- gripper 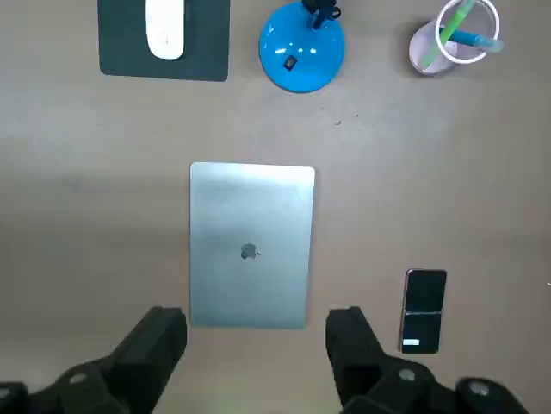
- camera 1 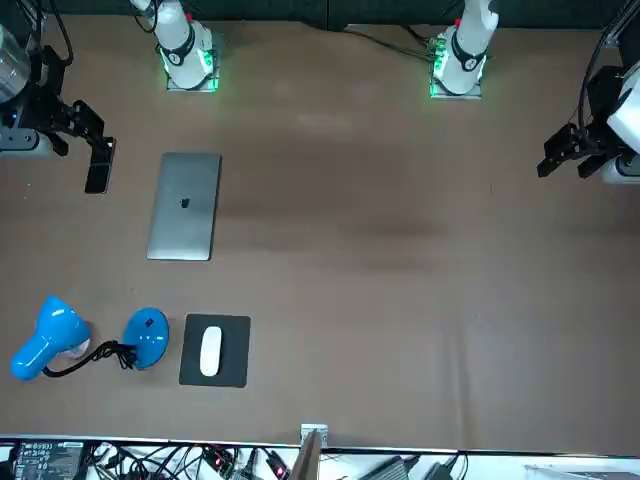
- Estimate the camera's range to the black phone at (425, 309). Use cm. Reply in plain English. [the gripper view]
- The black phone at (425, 309) is at a depth of 62.5 centimetres.
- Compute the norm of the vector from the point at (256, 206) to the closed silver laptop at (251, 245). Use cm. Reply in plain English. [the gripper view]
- Taking depth into account, the point at (256, 206) and the closed silver laptop at (251, 245) are 7.1 centimetres apart.
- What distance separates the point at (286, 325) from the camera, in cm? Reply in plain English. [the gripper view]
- The distance from the camera to the point at (286, 325) comes out to 62.5 centimetres.
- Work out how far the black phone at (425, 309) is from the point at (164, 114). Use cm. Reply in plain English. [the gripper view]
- distance from the black phone at (425, 309) to the point at (164, 114) is roughly 58.7 centimetres
